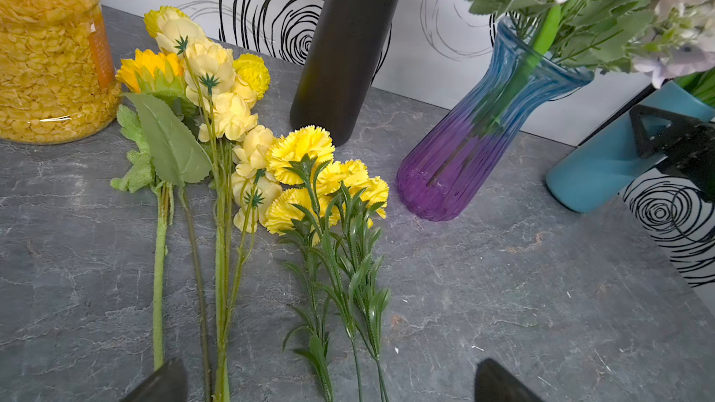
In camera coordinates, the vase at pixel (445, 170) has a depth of 366 mm.
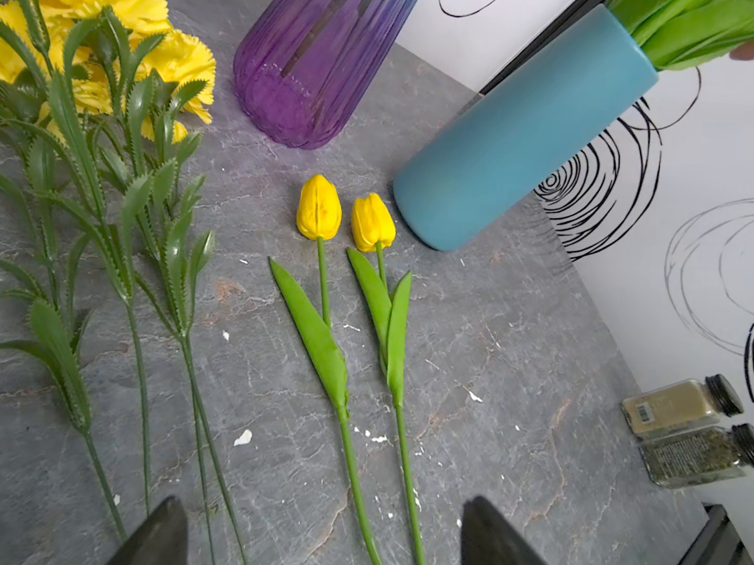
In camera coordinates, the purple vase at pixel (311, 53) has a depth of 316 mm.
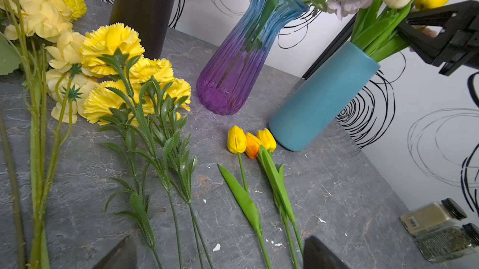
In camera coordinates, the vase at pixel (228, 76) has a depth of 367 mm.
